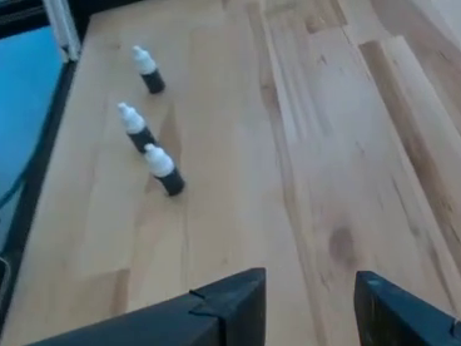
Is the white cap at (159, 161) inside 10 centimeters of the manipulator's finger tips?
no
